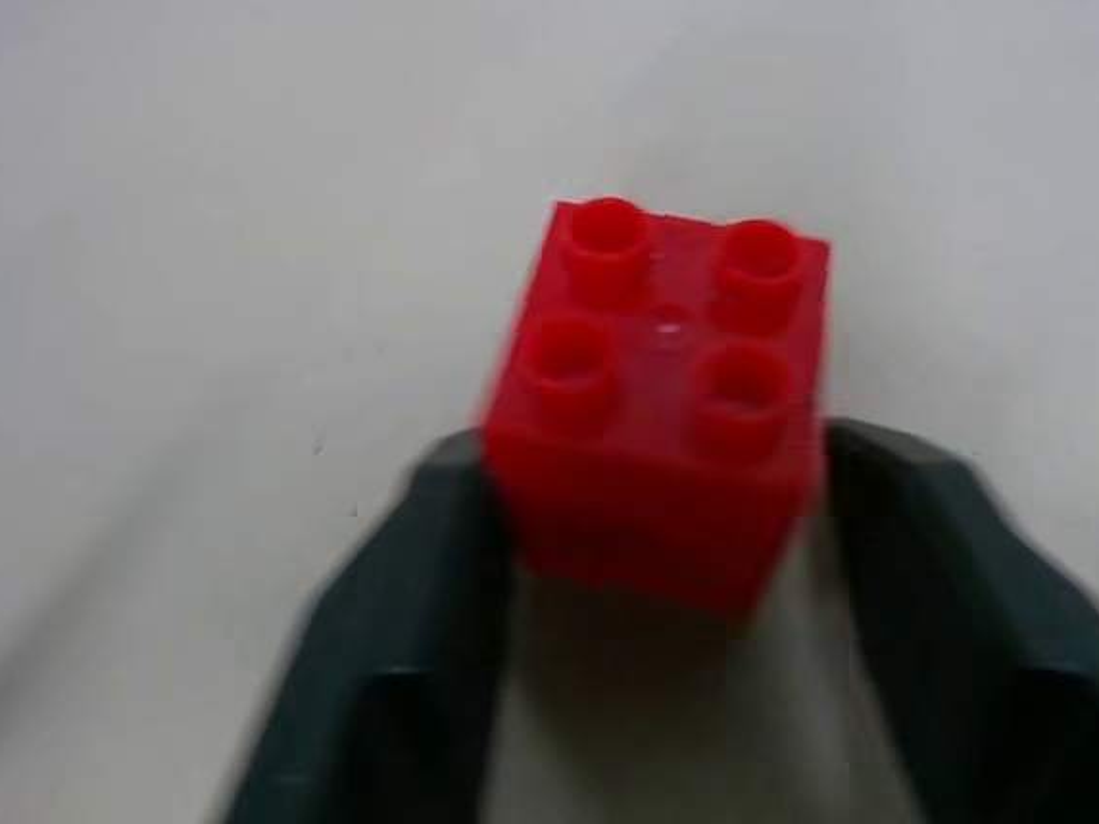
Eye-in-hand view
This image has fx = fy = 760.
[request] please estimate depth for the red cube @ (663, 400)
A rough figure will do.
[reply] 8 cm.
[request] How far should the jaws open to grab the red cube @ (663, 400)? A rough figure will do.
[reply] Close to 3 cm.
